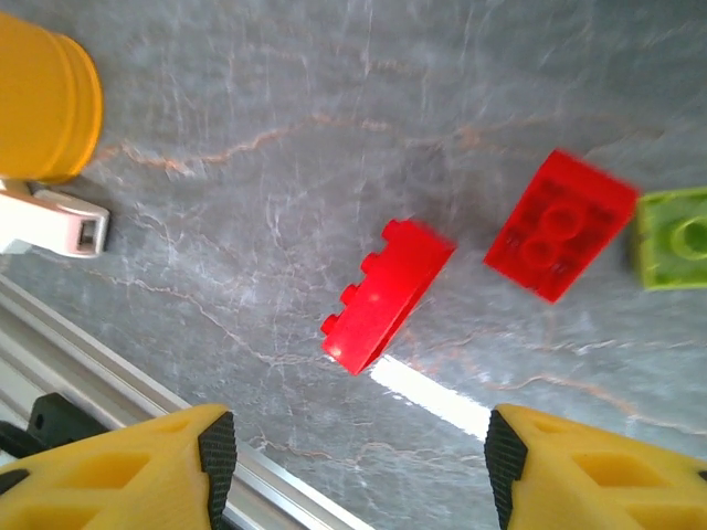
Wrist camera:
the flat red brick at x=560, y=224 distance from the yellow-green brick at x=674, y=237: 0.03 metres
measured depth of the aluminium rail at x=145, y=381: 0.26 metres
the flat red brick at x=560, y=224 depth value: 0.15 metres
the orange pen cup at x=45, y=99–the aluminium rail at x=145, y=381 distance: 0.17 metres
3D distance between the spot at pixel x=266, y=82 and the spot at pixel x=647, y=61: 0.16 metres
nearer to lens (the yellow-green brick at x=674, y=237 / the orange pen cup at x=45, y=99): the yellow-green brick
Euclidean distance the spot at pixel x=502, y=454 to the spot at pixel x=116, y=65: 0.28 metres
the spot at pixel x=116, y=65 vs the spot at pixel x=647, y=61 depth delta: 0.09 metres
